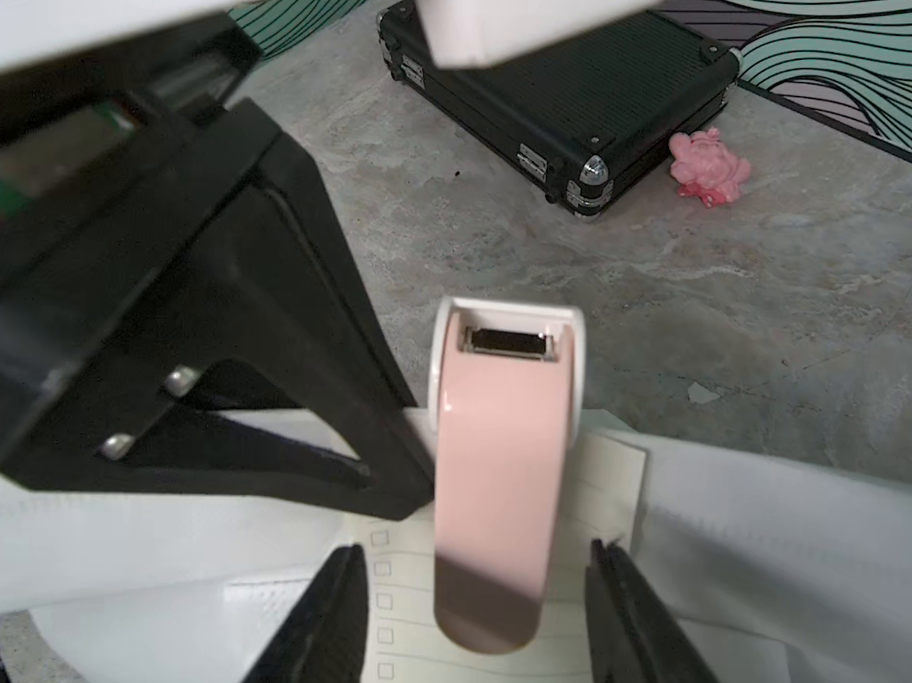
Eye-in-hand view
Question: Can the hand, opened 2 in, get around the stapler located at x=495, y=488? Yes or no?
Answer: Yes

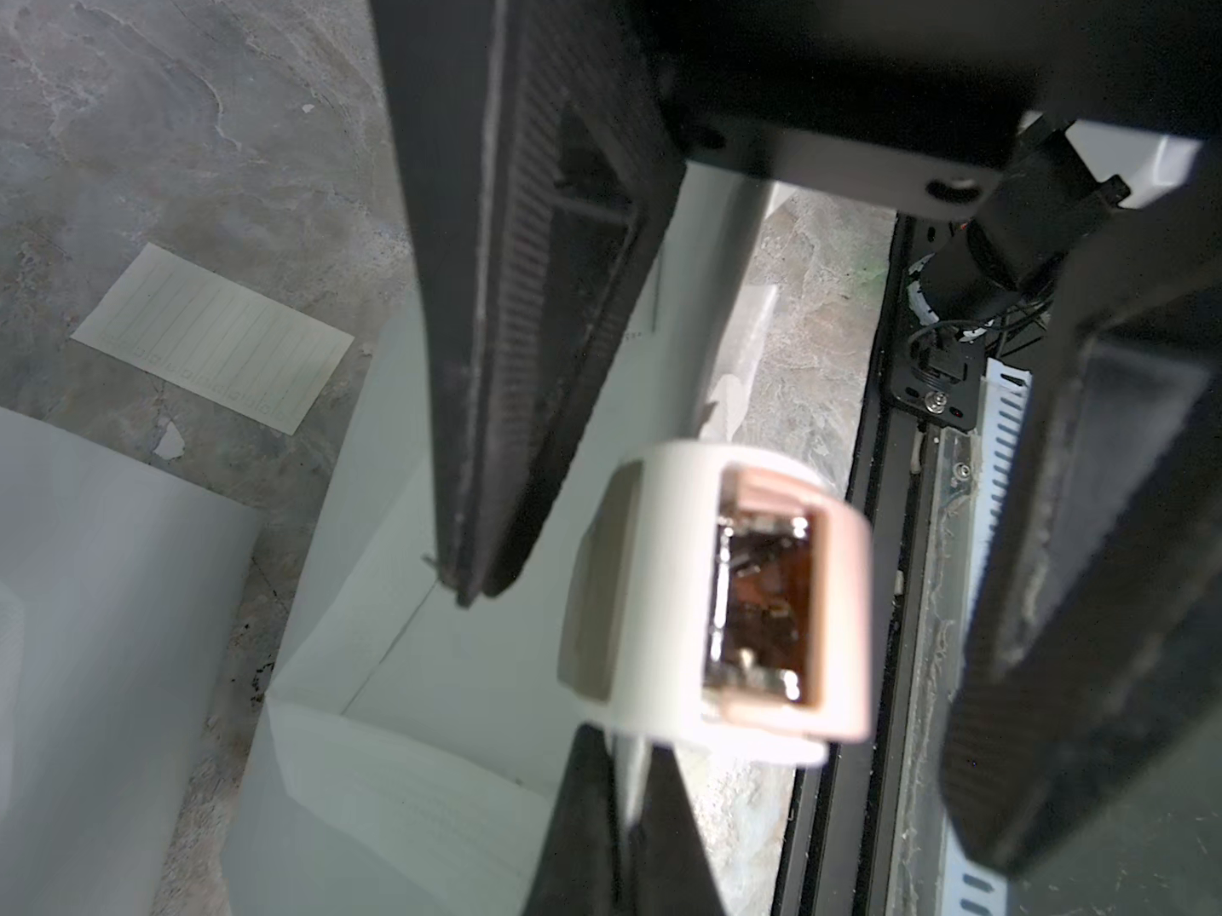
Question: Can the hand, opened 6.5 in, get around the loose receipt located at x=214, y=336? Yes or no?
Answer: Yes

